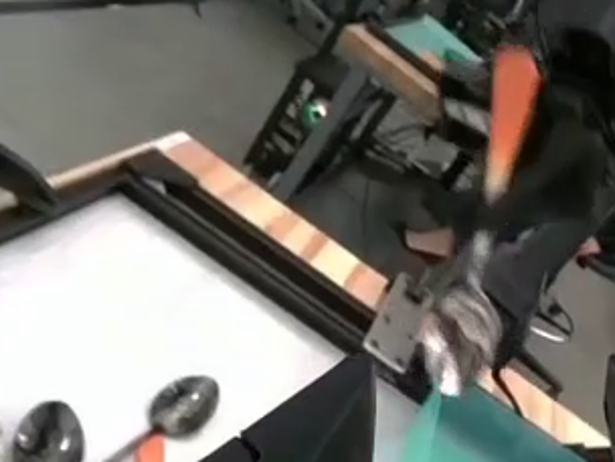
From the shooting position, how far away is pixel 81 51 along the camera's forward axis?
280.1 cm

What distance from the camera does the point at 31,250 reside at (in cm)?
55.6

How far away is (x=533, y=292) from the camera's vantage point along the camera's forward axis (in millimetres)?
559

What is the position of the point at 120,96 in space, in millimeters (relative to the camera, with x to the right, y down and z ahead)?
(-684, -502, 2676)

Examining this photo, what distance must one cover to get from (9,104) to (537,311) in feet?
6.81

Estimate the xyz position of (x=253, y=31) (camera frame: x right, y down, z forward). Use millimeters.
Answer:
(-297, -1194, 4144)

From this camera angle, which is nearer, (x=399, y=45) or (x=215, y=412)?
(x=215, y=412)

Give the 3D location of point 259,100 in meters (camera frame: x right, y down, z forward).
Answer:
(-0.213, -0.636, 3.360)

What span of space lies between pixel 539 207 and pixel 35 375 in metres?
0.34

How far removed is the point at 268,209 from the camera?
2.634ft

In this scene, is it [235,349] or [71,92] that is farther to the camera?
[71,92]

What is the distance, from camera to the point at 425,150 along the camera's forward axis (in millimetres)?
3273

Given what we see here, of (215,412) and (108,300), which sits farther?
(108,300)

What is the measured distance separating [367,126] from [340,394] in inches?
114.35

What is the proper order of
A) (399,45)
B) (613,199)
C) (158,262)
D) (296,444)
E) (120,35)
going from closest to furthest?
(296,444) → (613,199) → (158,262) → (399,45) → (120,35)

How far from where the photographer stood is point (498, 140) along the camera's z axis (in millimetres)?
350

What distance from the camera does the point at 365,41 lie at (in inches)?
73.28

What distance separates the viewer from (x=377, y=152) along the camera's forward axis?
2.92 m

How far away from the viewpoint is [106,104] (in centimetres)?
256.9

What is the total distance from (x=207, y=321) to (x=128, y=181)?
0.17 meters

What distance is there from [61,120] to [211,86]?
3.209 ft

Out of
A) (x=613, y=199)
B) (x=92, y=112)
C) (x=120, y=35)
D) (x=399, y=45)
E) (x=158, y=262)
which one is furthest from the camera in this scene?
(x=120, y=35)

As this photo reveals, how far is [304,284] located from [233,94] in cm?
265.4
